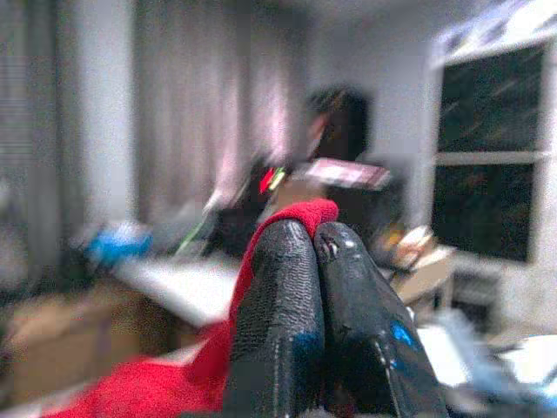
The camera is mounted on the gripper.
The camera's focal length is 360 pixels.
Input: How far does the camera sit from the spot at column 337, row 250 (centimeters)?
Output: 7.6
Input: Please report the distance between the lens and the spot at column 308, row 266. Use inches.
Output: 2.7
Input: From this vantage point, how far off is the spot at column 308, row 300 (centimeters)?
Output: 6.2
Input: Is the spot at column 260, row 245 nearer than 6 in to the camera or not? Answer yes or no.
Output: yes
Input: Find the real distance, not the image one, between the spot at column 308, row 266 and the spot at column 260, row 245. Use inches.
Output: 0.6
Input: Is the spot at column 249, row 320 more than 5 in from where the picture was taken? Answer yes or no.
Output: no
